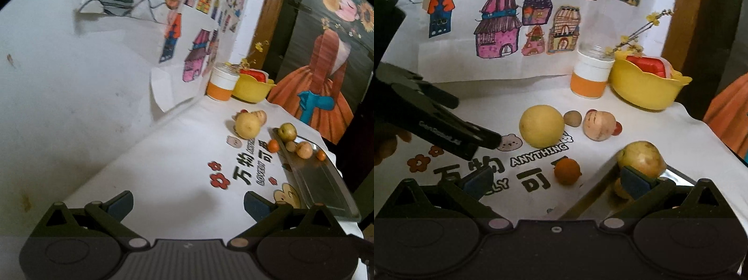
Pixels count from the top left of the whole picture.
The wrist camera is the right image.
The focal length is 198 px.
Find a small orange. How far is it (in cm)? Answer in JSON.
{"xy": [567, 171], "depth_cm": 21.3}
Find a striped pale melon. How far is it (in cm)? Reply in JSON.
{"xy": [599, 126], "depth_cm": 27.6}
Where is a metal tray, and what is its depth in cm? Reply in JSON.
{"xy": [678, 175], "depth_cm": 23.8}
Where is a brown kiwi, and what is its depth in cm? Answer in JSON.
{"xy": [572, 119], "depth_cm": 31.6}
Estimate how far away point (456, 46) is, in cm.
27.0
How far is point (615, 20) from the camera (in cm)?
43.0
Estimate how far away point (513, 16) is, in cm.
28.7
